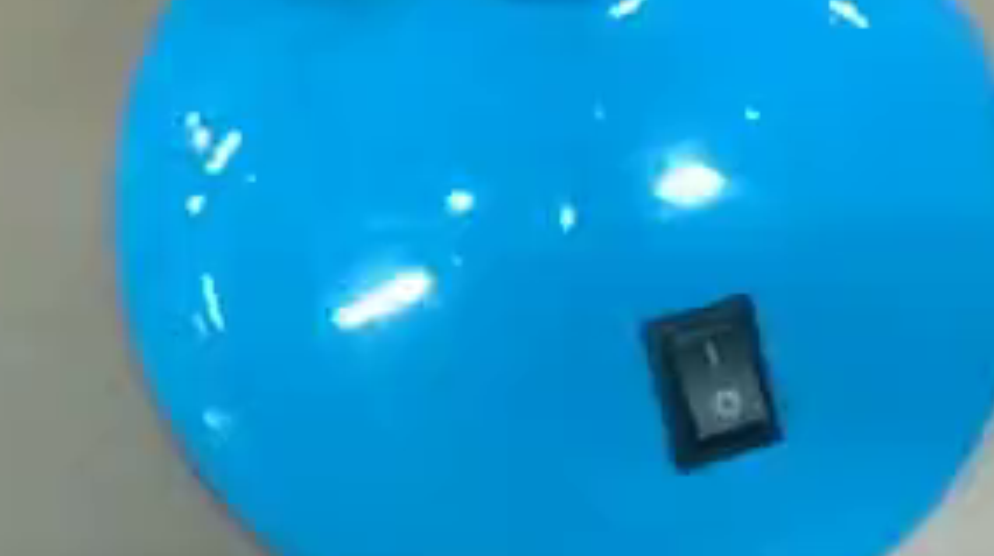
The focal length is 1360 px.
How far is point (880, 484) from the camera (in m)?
0.20
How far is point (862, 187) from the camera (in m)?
0.21
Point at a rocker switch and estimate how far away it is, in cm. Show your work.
Position in the image: (712, 382)
Opposite edges: (696, 308), (728, 455)
Span in pixels = sqrt((728 - 696)**2 + (455 - 308)**2) = 150 px
Real span ~ 2.1 cm
Distance = focal length * real span / span in pixels = 1360 * 2.1 / 150 = 19.0 cm
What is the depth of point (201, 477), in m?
0.19
